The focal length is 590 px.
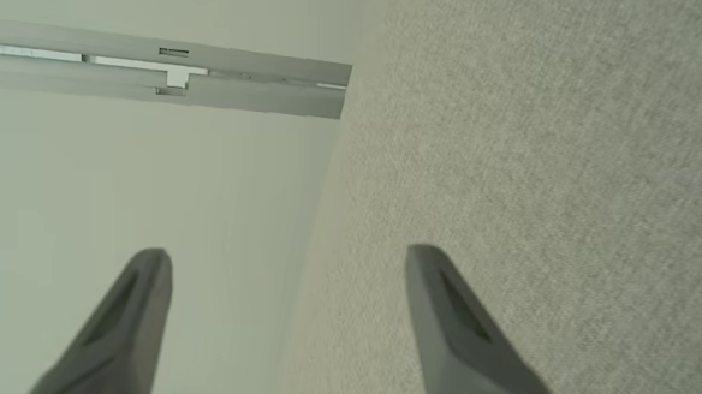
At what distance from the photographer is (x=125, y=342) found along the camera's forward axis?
83 millimetres

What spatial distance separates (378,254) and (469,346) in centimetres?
22.9

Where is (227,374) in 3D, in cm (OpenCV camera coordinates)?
(-19.6, 28.3, 91.6)

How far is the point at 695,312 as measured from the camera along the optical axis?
0.148 meters

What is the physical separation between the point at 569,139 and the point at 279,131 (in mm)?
559

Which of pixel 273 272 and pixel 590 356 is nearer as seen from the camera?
pixel 590 356

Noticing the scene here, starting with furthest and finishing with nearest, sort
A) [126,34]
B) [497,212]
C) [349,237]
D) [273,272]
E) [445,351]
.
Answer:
[273,272] → [126,34] → [349,237] → [497,212] → [445,351]

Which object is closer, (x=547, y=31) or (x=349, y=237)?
(x=547, y=31)

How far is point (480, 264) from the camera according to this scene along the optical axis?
0.739ft

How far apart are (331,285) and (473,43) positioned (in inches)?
8.13

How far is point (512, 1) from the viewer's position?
0.732 ft

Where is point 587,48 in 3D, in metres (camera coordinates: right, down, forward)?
(0.069, -0.044, 0.187)

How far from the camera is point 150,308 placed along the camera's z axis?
0.092 meters

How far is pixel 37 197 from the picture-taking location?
674 mm

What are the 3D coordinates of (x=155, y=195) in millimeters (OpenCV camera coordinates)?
(-245, -2, 718)

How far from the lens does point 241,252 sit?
0.799m

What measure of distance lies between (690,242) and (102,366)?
13.6cm

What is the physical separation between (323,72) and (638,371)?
57.8 cm

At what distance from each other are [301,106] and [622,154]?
0.559 metres

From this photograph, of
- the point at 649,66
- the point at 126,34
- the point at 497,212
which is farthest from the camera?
the point at 126,34

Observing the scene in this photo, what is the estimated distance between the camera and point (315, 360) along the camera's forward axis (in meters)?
0.423

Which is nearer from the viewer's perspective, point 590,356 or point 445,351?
point 445,351

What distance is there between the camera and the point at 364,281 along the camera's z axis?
332mm
